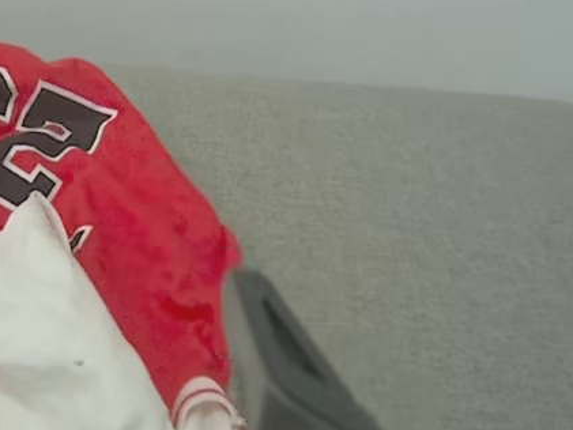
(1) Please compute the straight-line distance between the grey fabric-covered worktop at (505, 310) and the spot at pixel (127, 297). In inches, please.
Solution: Close to 6.2 in.
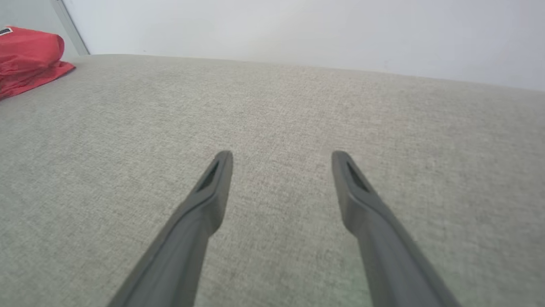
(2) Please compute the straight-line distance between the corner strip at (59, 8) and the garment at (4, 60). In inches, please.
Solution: Close to 23.5 in.
